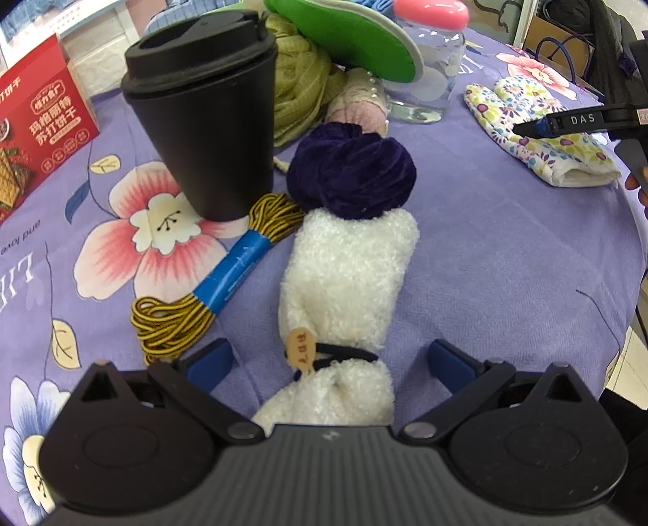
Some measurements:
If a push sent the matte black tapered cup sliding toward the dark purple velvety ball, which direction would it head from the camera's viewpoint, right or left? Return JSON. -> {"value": "right"}
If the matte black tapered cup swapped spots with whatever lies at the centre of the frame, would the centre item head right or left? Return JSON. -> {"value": "left"}
